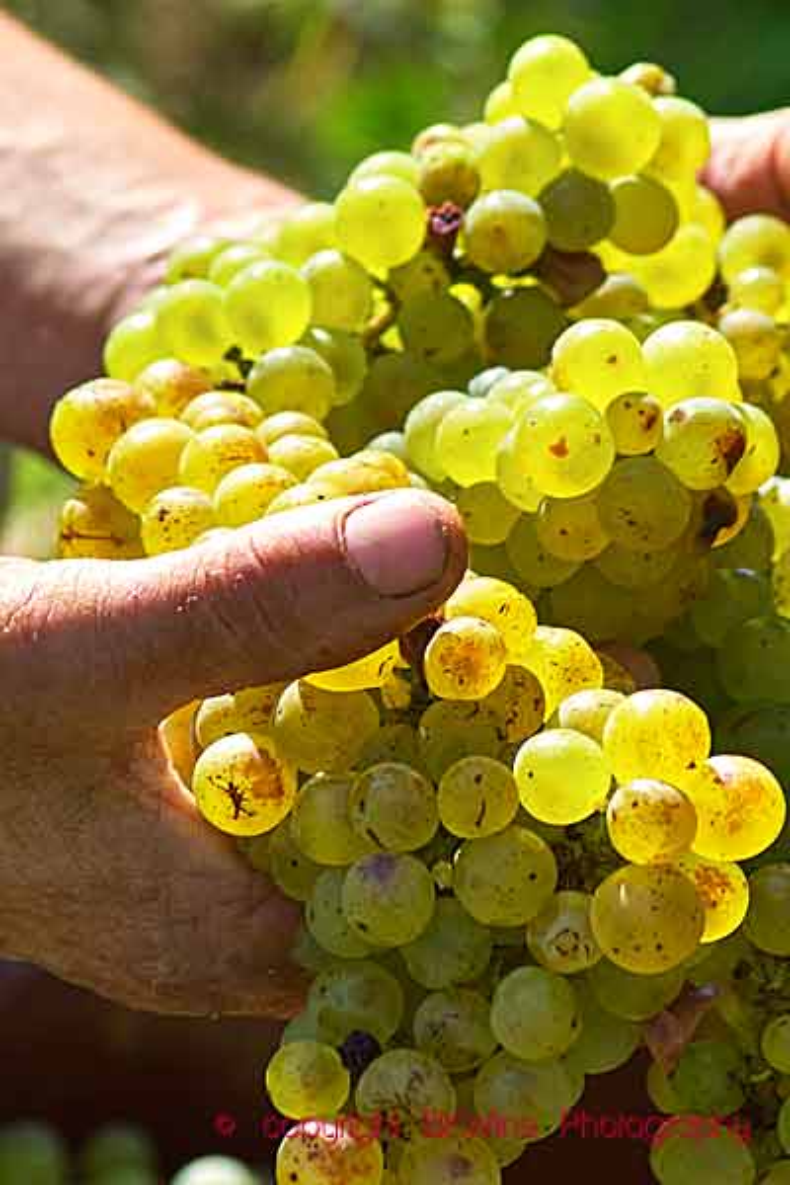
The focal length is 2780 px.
- the spot at pixel (492, 1014) camera depth (metres): 0.39
- the green grape at (646, 919) camera depth (metres): 0.38
- the translucent grape at (506, 877) camera depth (metres): 0.39
- the spot at pixel (443, 915) camera depth (metres): 0.40
- the spot at pixel (579, 384) camera depth (metres): 0.42
